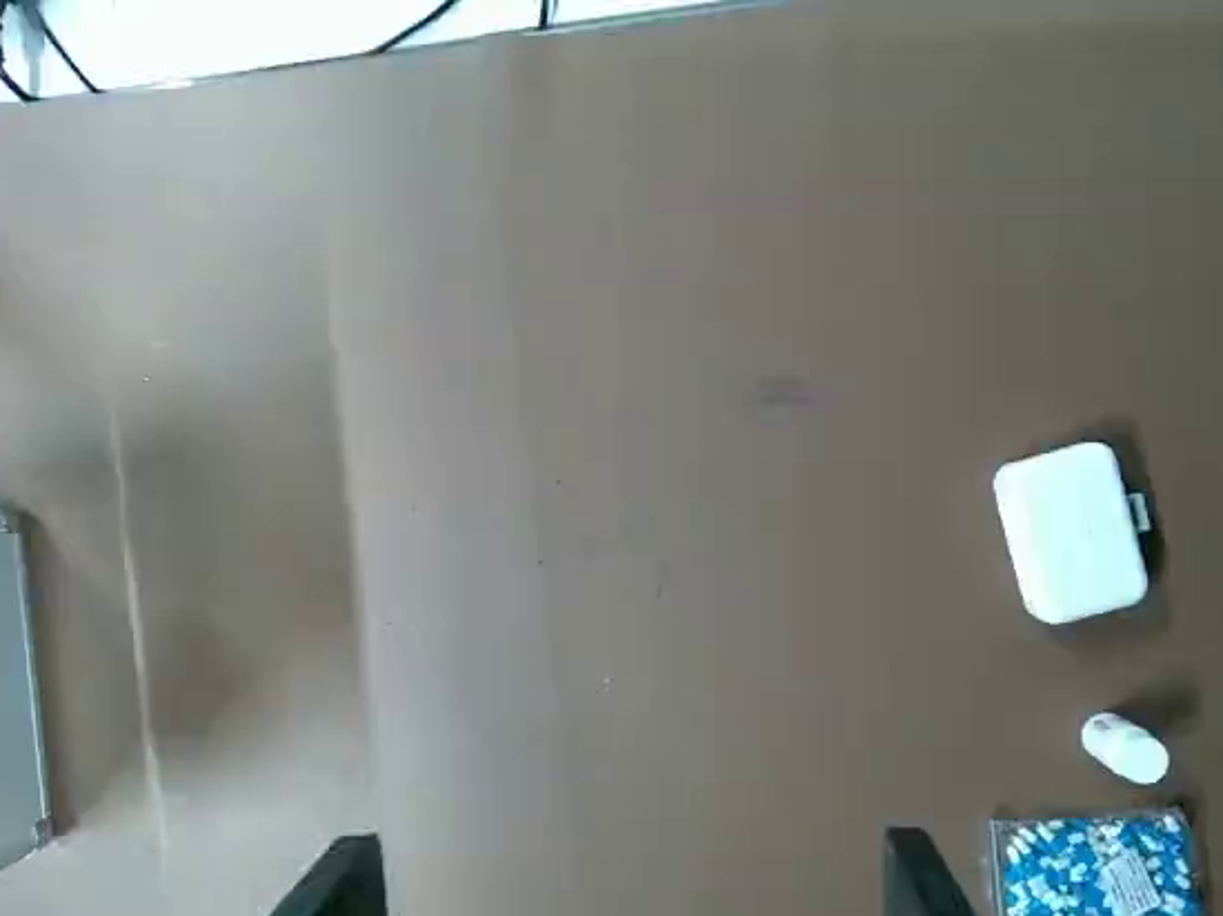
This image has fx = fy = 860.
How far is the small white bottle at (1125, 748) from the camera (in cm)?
53.8
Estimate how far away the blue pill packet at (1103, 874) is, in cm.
57.5
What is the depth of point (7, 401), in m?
0.605
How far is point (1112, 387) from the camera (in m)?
0.574
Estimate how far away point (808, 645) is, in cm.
58.8
